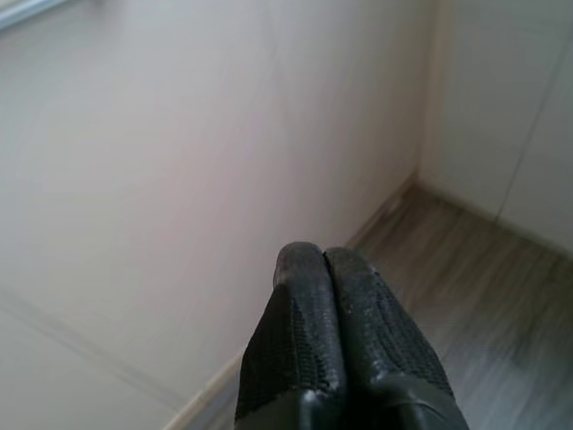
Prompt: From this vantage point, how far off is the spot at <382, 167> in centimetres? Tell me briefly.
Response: 83.5 centimetres from the camera.

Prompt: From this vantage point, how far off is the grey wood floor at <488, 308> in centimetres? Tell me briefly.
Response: 80.1 centimetres from the camera.

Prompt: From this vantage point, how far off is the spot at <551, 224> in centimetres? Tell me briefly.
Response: 81.1 centimetres from the camera.

